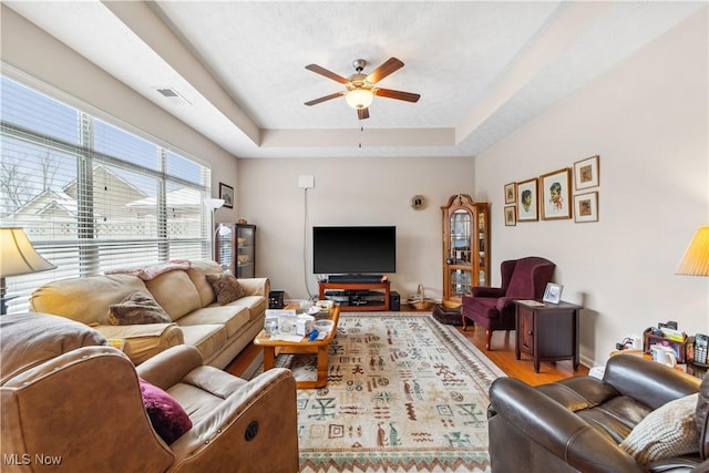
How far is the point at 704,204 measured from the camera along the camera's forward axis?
1775mm

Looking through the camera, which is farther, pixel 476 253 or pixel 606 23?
pixel 476 253

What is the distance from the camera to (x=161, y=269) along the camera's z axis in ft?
8.81

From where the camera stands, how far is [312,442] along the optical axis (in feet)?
5.47

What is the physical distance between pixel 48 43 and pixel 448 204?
4580 mm

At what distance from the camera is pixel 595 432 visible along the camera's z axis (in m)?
0.93

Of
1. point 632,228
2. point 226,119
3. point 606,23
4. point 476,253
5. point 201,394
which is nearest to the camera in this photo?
point 201,394

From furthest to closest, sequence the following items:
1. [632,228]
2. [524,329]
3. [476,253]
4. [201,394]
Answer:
[476,253], [524,329], [632,228], [201,394]

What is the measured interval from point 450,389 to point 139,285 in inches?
105

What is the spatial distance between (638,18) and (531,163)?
168 centimetres

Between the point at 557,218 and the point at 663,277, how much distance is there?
1070mm

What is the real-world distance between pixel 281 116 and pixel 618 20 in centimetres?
334

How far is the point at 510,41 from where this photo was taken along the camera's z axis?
2.32 m

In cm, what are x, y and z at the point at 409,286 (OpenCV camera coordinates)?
(95, 86, 486)

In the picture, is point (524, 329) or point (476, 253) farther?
point (476, 253)

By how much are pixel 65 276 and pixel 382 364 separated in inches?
103

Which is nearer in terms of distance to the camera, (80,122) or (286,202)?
(80,122)

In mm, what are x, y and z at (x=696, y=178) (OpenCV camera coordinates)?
(2192, -369, 1808)

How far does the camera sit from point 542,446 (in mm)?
1039

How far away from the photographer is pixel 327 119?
3.86m

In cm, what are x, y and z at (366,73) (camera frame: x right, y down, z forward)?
(11, -158, 274)

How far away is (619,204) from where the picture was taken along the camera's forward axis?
7.54 feet

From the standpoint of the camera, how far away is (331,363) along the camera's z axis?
261 centimetres
